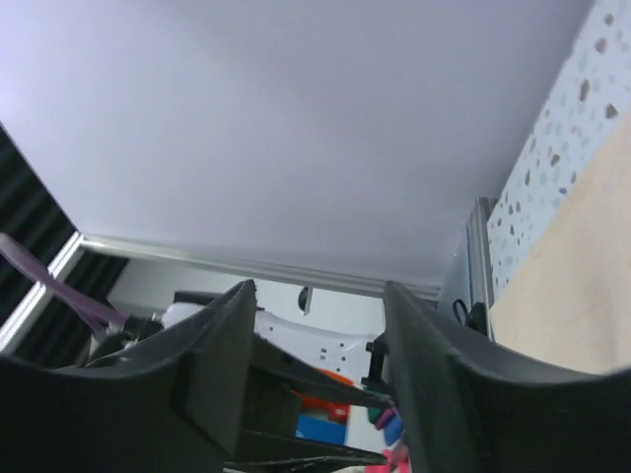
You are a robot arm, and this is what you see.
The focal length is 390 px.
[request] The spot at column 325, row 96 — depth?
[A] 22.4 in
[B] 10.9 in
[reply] [A]
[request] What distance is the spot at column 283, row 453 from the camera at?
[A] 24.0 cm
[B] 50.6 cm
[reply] [A]
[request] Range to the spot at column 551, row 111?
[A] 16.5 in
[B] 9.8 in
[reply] [A]
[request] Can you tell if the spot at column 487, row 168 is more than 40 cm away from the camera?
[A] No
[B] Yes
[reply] [B]
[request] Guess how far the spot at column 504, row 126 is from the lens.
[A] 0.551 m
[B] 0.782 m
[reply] [A]
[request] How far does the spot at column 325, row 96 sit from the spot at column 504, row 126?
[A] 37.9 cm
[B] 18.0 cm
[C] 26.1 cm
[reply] [C]
